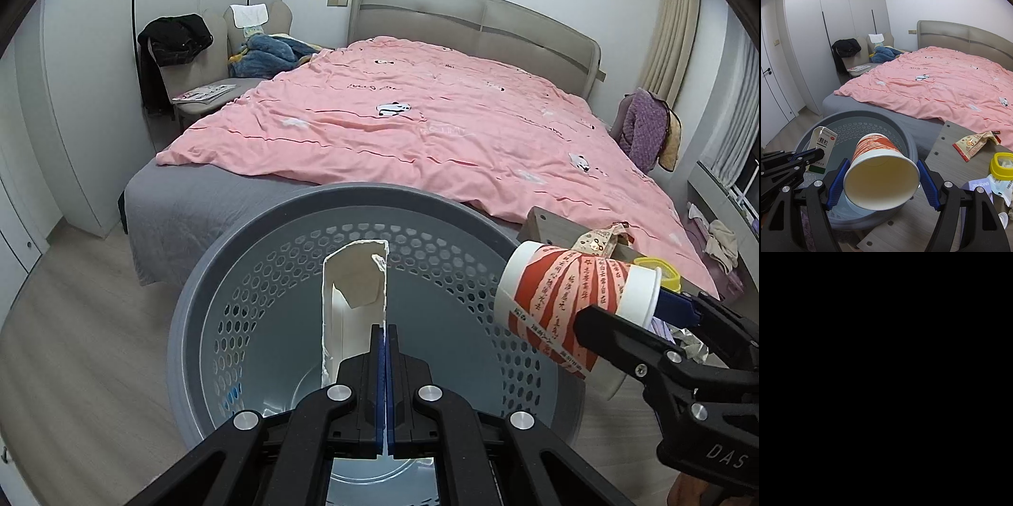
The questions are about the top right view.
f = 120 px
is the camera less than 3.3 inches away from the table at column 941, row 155 Nope
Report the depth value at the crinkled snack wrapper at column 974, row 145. Roughly 7.3 inches
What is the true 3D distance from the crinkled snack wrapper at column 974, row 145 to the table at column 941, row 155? Roughly 2.9 inches
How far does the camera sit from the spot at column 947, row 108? Roughly 17.1 inches
